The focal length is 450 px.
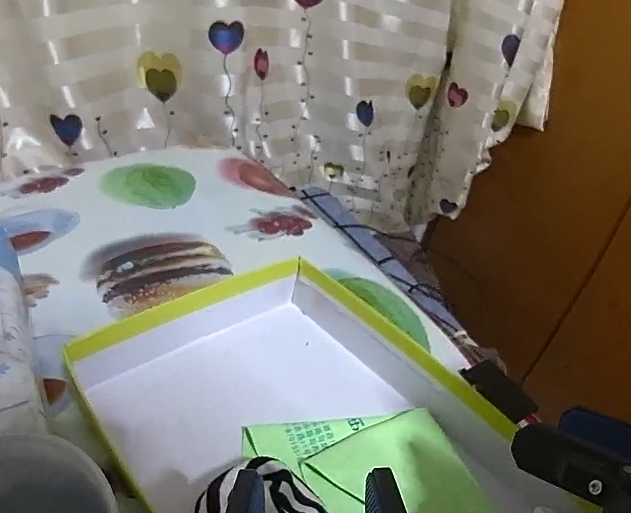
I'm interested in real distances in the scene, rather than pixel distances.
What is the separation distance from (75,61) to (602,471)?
607 mm

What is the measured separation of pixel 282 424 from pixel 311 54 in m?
0.61

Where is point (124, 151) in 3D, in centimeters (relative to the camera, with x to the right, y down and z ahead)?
(-24.9, -15.0, 56.0)

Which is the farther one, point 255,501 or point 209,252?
point 209,252

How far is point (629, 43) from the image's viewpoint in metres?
0.62

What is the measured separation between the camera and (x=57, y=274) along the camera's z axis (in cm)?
27.8

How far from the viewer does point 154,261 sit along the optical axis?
1.000 feet

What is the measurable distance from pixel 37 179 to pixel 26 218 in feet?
0.27

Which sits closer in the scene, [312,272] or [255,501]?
[255,501]

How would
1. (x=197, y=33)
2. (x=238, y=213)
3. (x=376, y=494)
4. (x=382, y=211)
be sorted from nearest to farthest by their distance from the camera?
(x=376, y=494) < (x=238, y=213) < (x=197, y=33) < (x=382, y=211)

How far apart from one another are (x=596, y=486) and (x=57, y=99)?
61.4cm

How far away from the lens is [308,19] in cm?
62.9

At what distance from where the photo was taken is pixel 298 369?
0.24m

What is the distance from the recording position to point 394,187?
91.4 cm

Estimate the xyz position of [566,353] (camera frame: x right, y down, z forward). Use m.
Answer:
(0.526, 0.176, 0.832)

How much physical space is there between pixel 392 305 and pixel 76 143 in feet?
1.48

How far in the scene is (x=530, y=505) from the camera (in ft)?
0.60

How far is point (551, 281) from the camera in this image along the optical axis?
0.85 m

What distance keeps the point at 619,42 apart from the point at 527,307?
1.956 ft

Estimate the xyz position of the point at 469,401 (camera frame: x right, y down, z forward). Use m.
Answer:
(0.077, 0.069, 0.208)

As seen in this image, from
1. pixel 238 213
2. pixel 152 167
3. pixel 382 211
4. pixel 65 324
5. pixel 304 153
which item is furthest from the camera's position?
pixel 382 211

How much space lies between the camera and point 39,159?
19.90 inches

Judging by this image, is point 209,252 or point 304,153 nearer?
point 209,252
